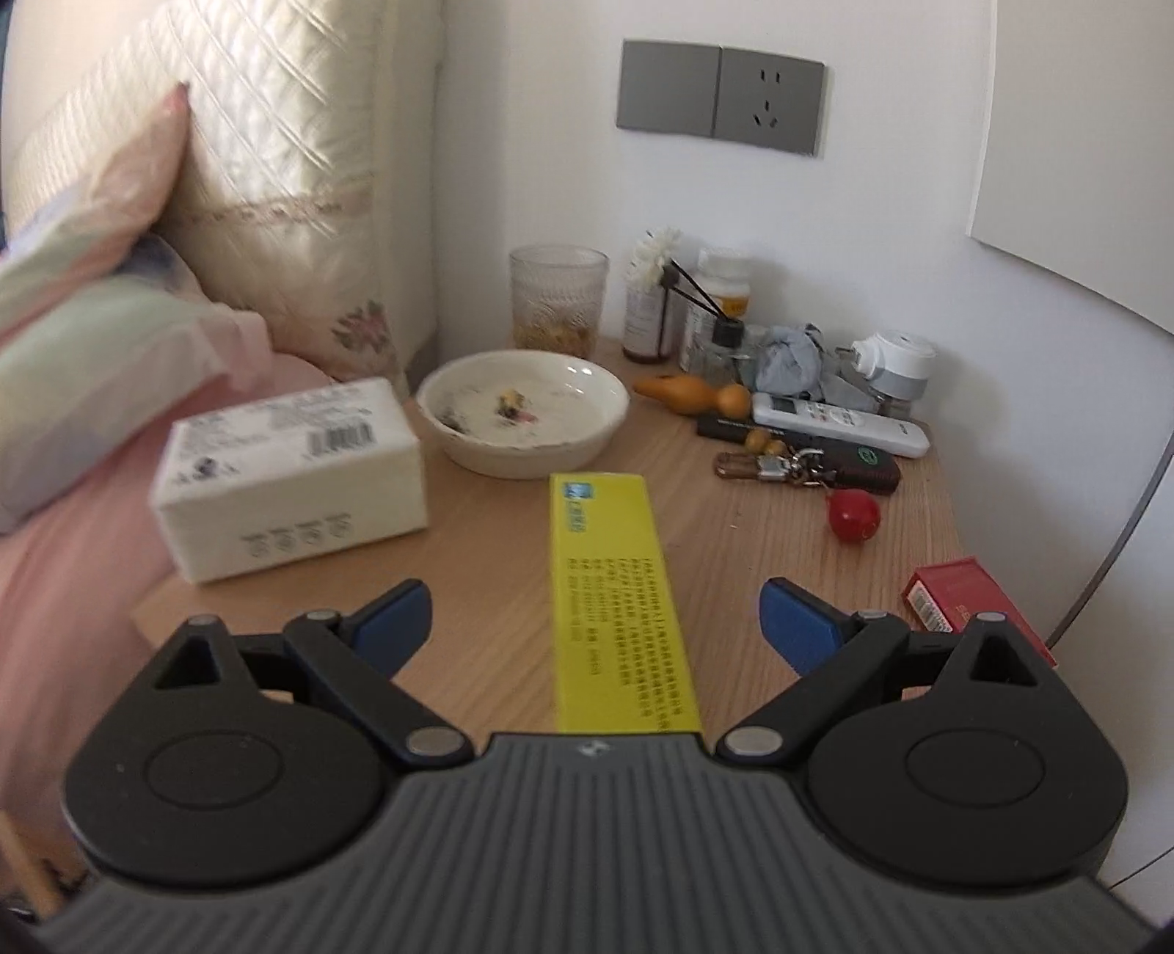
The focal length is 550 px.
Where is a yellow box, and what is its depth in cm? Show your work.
Position in the image: (621, 602)
Endpoints: (552, 607), (673, 600)
Span in the image = √((673 − 552)² + (607 − 600)²) = 121 px
True span ≈ 4.1 cm
Depth = focal length × true span ÷ span in the image = 550 × 4.1 ÷ 121 = 18.6 cm
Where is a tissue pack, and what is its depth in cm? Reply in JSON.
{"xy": [294, 477], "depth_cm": 22.1}
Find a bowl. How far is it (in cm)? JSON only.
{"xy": [525, 411], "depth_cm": 38.0}
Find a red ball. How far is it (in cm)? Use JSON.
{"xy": [853, 516], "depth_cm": 28.3}
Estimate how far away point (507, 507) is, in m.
0.300
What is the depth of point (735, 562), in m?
0.276
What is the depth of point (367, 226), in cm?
43.6
